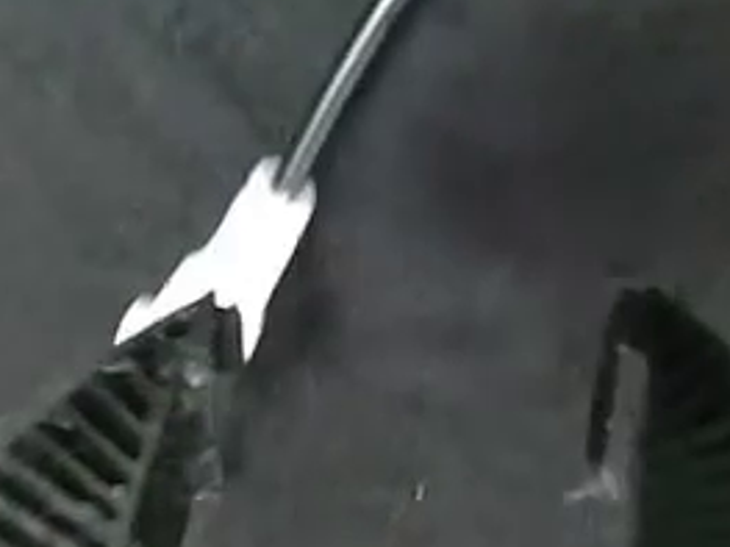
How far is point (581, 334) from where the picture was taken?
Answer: Roughly 0.160 metres from the viewpoint.
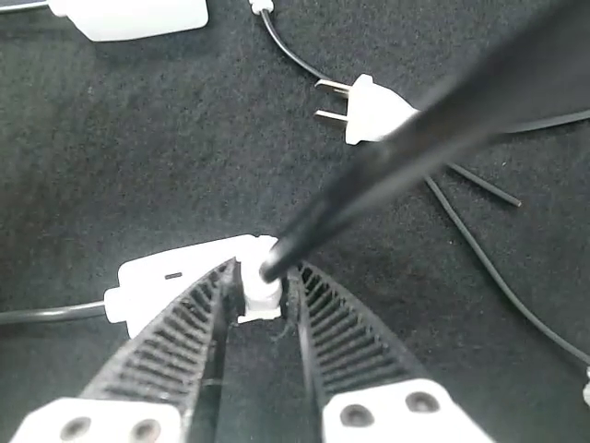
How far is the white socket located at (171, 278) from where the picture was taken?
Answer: Roughly 0.140 metres from the viewpoint.
